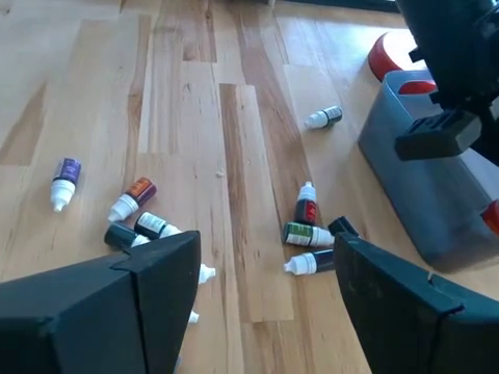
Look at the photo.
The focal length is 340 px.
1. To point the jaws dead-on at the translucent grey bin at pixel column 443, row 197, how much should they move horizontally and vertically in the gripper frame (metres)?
right 0.161 m, down 0.053 m
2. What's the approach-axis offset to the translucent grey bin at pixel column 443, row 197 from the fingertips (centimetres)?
16.7 cm
